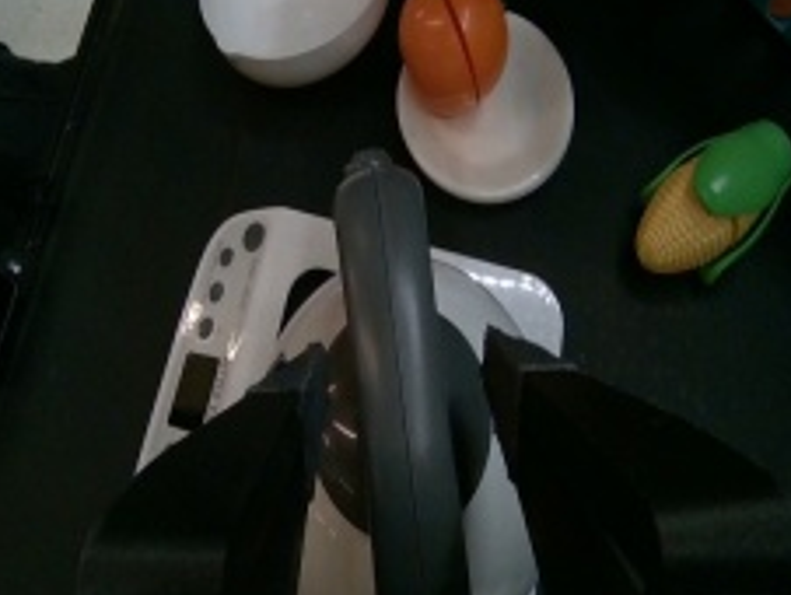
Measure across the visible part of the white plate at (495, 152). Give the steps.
Real size ≈ 8.6 cm
Opposite edges: (413, 156), (569, 78)
Apparent size = √((569 - 413)² + (156 - 78)²) = 174 px
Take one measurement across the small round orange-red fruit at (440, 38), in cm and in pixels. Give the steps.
Real size ≈ 5.0 cm
Opposite edges: (400, 38), (505, 38)
Apparent size = 505 - 400 = 105 px
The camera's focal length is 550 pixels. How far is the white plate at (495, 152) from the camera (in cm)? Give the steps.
Distance from the camera = focal length × real size / apparent size = 550 × 8.6 / 174 = 27.2 cm
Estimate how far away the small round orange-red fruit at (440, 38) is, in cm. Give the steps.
Distance from the camera = focal length × real size / apparent size = 550 × 5.0 / 105 = 26.2 cm
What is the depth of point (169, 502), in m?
0.078
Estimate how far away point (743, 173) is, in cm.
23.7
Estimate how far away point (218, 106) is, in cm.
32.2
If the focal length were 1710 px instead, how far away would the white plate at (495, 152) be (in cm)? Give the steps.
Distance from the camera = focal length × real size / apparent size = 1710 × 8.6 / 174 = 84.5 cm
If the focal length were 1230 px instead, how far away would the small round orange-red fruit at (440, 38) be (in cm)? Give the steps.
Distance from the camera = focal length × real size / apparent size = 1230 × 5.0 / 105 = 58.6 cm
